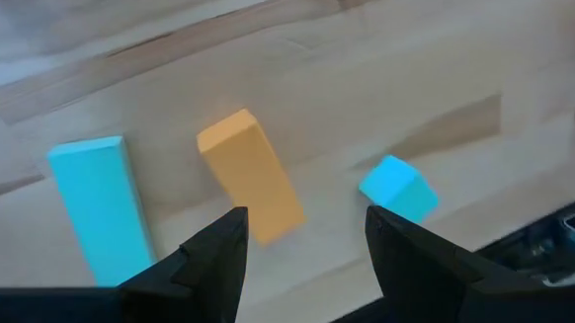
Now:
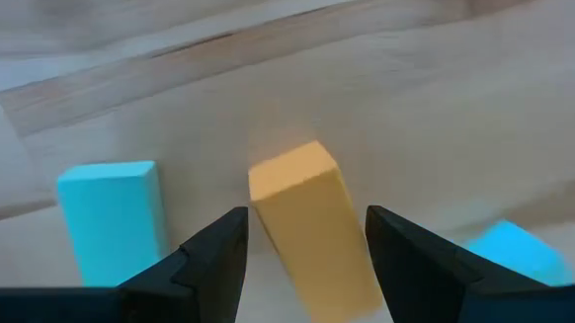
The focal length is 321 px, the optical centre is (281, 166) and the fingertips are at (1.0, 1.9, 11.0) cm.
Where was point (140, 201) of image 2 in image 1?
[116, 165]
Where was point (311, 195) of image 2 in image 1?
[242, 143]
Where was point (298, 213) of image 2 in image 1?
[235, 156]
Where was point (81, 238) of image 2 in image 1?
[73, 199]
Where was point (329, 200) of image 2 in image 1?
[257, 147]
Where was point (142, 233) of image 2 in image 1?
[121, 188]
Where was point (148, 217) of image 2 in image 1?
[125, 175]
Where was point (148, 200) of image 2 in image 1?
[122, 164]
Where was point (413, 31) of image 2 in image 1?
[302, 23]
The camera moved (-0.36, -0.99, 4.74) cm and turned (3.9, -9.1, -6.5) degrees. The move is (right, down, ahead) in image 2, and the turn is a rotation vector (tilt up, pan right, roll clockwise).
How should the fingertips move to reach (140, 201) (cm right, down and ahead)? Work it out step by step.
Match in image 1: (116, 165)
Lens distortion: small
With the camera's turn undone = (116, 165) rotated by (-3.9, 9.1, 6.5) degrees = (176, 172)
Parallax in x = 176 - 140 = 36 px
Pixels from centre = 176 - 281 = -105 px
Depth = (focal length × move right - pixels from centre × move ahead) / parallax = (321 × (-0.36) - (-105) × 4.74) / 36 = (-115.56 - (-497.7)) / 36 = 382.14 / 36 = 10.6 cm
Right of the camera = (x - centre x) × depth / focal length = (140 - 281) × 10.6 / 321 = -4.7 cm
Down from the camera = (y - centre y) × depth / focal length = (201 - 166) × 10.6 / 321 = 1.2 cm
Offset = (right, down, depth) - fingertips = (-4.7, 1.2, 10.6) - (1.0, 1.9, 11.0) = (-5.7, -0.7, -0.4) cm
Would closing now pinch that exact spot? no
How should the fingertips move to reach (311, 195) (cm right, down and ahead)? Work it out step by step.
Match in image 1: (242, 143)
Lens distortion: small
With the camera's turn undone = (242, 143) rotated by (-3.9, 9.1, 6.5) degrees = (295, 164)
Parallax in y = 164 - 195 = -31 px
Pixels from centre = 164 - 166 = -2 px
Depth = (focal length × move down - pixels from centre × move ahead) / parallax = (321 × (-0.99) - (-2) × 4.74) / (-31) = (-317.79 - (-9.48)) / (-31) = -308.31 / (-31) = 9.9 cm
Right of the camera = (x - centre x) × depth / focal length = (311 - 281) × 9.9 / 321 = 0.9 cm
Down from the camera = (y - centre y) × depth / focal length = (195 - 166) × 9.9 / 321 = 0.9 cm
Offset = (right, down, depth) - fingertips = (0.9, 0.9, 9.9) - (1.0, 1.9, 11.0) = (-0.1, -1.0, -1.1) cm
Would closing now pinch that exact spot? maybe
